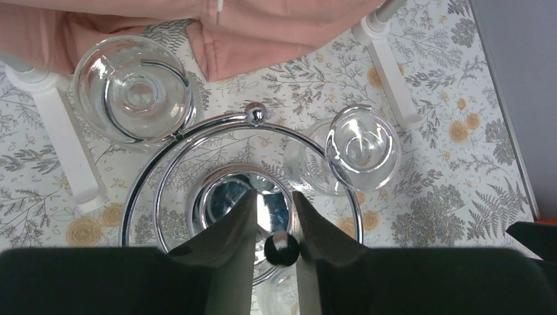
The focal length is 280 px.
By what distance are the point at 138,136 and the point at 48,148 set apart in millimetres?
309

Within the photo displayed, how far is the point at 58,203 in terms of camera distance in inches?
14.01

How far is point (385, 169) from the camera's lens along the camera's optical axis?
0.647 ft

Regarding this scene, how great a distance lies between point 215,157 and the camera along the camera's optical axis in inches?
16.00

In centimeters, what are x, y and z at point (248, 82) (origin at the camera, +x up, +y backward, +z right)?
(11.9, -43.0, -4.8)

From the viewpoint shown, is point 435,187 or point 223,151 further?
point 435,187

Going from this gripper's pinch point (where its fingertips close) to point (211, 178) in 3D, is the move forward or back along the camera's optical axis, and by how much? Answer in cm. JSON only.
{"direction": "forward", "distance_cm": 24.4}

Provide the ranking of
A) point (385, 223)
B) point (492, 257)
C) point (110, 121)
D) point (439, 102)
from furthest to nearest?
point (439, 102), point (385, 223), point (110, 121), point (492, 257)

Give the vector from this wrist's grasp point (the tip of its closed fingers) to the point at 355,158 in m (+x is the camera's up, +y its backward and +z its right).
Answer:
(0.020, -0.044, 0.053)

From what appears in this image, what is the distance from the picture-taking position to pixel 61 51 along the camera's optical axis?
0.33 meters

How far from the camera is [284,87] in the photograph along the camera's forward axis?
0.44 meters

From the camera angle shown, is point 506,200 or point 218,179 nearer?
point 218,179

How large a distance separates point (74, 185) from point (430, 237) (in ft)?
1.75

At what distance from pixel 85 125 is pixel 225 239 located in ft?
1.27

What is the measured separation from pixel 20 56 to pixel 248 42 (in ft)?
0.84

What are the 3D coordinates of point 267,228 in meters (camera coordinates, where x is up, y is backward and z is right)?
(-0.098, -0.403, -0.019)

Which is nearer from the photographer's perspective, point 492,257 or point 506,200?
point 492,257

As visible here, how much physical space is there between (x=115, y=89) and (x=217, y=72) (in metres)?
0.28

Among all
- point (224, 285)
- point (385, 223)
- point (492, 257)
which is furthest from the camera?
point (385, 223)

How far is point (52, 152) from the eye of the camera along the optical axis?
0.36 m

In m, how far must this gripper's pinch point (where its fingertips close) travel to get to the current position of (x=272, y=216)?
0.27

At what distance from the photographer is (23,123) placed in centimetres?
35.7

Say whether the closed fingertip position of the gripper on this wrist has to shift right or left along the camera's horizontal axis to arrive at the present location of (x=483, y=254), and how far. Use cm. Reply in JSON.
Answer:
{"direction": "right", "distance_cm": 2.7}

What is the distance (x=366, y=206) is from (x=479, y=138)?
0.27 metres

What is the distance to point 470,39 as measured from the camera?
539 millimetres

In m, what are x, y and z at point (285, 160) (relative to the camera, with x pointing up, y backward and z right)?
(0.000, -0.427, 0.008)

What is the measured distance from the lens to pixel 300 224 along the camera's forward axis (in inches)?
4.09
